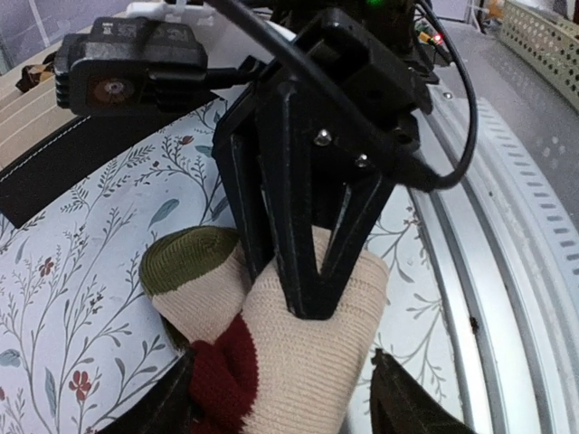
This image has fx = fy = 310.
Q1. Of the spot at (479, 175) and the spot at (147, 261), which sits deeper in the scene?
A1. Probably the spot at (479, 175).

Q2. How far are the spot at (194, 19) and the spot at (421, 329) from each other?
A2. I'd say 16.5 cm.

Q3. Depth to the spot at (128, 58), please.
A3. Depth: 7.8 cm.

